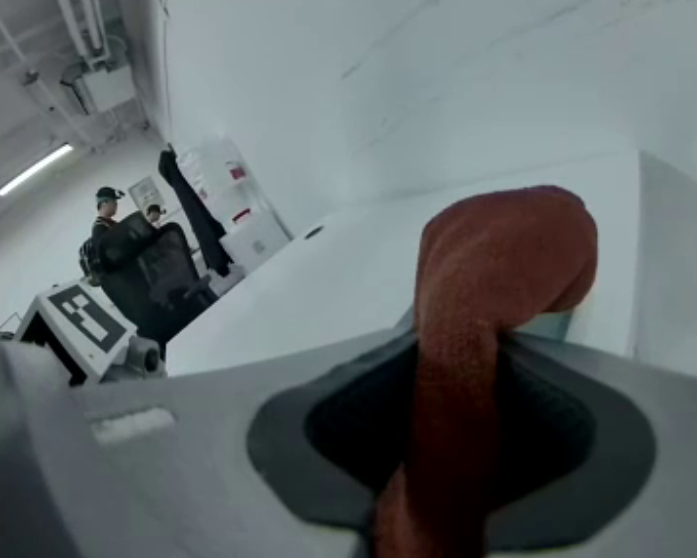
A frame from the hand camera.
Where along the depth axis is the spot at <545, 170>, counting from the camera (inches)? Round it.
14 inches
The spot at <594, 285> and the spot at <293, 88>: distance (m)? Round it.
0.86 meters
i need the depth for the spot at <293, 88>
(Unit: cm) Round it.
74 centimeters
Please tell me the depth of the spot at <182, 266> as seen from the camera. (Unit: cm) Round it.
153 centimeters
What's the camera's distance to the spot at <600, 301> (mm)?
166 millimeters
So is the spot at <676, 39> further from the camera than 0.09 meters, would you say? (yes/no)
yes
